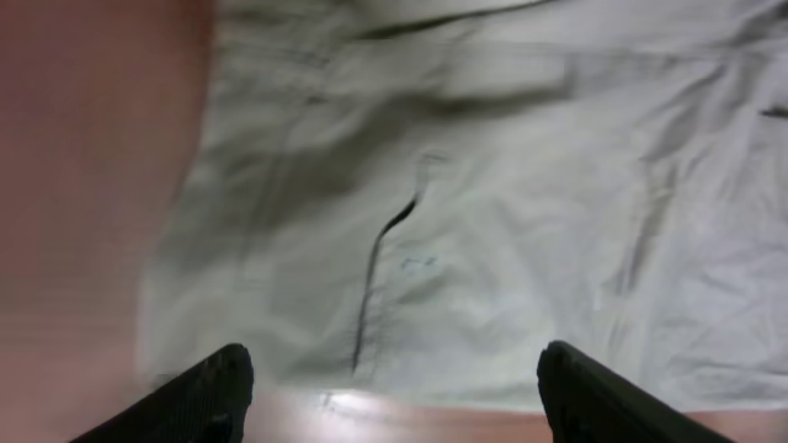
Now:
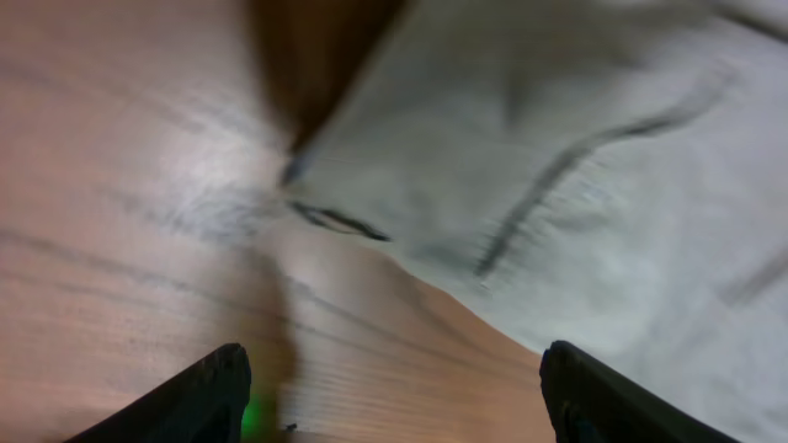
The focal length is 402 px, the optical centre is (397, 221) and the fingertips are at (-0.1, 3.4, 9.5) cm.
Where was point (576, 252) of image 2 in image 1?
[435, 315]
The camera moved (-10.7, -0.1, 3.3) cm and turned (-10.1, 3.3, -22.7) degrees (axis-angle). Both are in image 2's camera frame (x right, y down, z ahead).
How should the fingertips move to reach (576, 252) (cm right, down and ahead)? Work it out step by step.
Same point in image 1: (435, 315)
Lens distortion: small
Corrected for the turn = (435, 315) rotated by (10.1, -3.3, 22.7) degrees = (387, 247)
Disparity in x = 387 - 576 = -189 px
Pixels from centre = 387 - 397 = -10 px
Depth = (focal length * move right - pixels from centre * move ahead) / disparity = (402 * (-10.7) - (-10) * 3.3) / (-189) = (-4301.4 - (-33)) / (-189) = -4268.4 / (-189) = 22.6 cm
Right of the camera = (x - centre x) * depth / focal length = (576 - 397) * 22.6 / 402 = 10.1 cm
Down from the camera = (y - centre y) * depth / focal length = (252 - 221) * 22.6 / 402 = 1.7 cm
Offset = (right, down, depth) - fingertips = (10.1, 1.7, 22.6) - (-0.1, 3.4, 9.5) = (10.2, -1.7, 13.1) cm
Between the fingers? no
